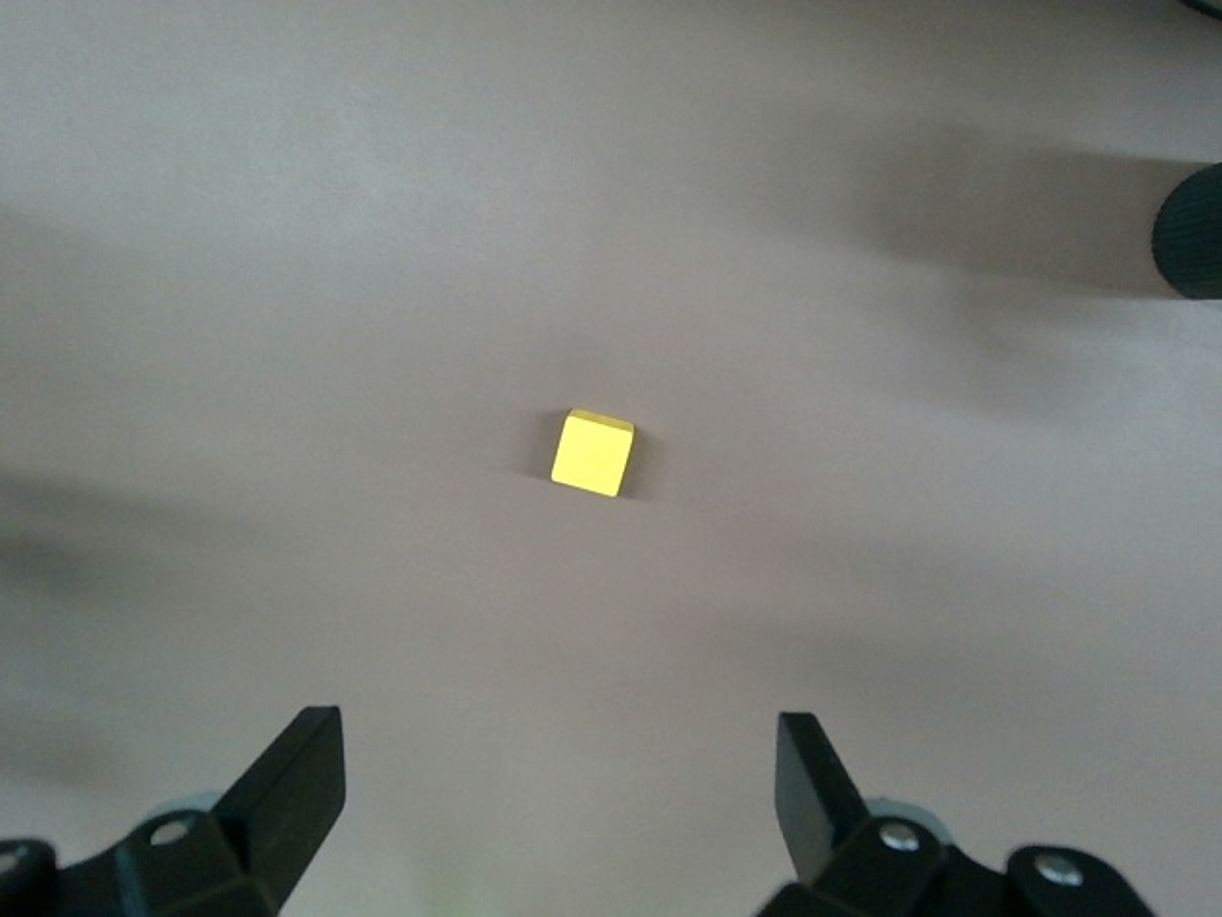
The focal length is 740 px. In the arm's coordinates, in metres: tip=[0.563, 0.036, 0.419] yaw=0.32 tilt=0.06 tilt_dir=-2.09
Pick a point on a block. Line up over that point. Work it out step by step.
Block: at (594, 453)
Going straight down, the gripper lands at: (619, 463)
Gap right in the picture ≈ -0.018 m
Gap up in the picture ≈ 0.007 m
Picture right, in the arm's axes = (cos(yaw), sin(yaw)) = (cos(0.32), sin(0.32)) = (0.949, 0.315)
Picture up, in the arm's axes = (-sin(yaw), cos(yaw)) = (-0.315, 0.949)
Move = gap right · picture right + gap up · picture up = -0.018 · (0.949, 0.315) + 0.007 · (-0.315, 0.949) = (-0.019, 0.001) m
Goal = tip + move = (0.563, 0.036) + (-0.019, 0.001) = (0.544, 0.037) m
Distance to move = √((-0.019)² + 0.001²) = 0.019 m
Already lined up (within 0.02 m)? 0.019 < 0.02, so yes
